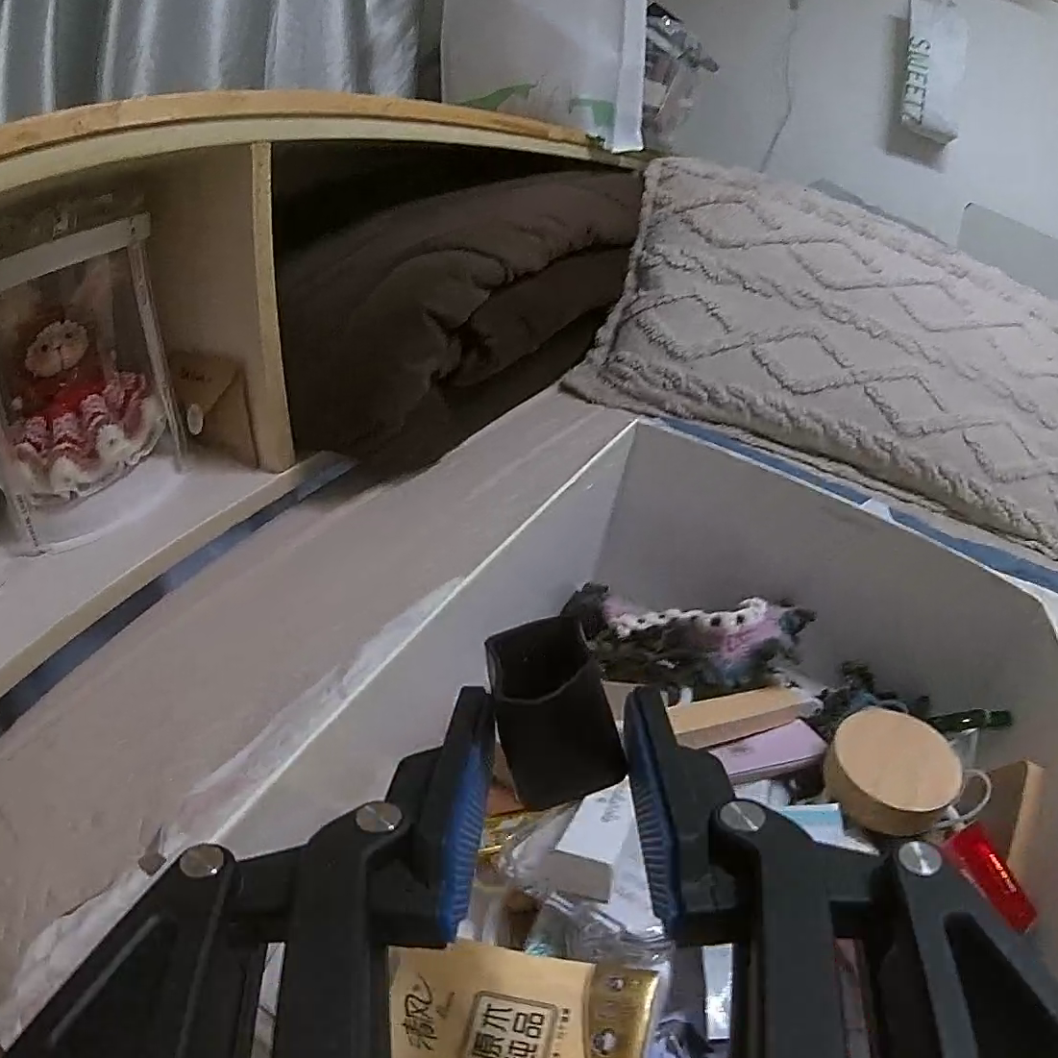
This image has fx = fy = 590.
the round wooden lid seen at (892, 771) depth:
211 mm.
width across the black pen holder seen at (551, 713):
21 mm.
the brown blanket seen at (445, 310) or the gold tissue pack seen at (522, 1040) nearer camera:
The gold tissue pack.
length (the black pen holder seen at (551, 713)):
37 mm.
Euclidean the round wooden lid seen at (892, 771)–the brown blanket seen at (445, 310):
396 mm.
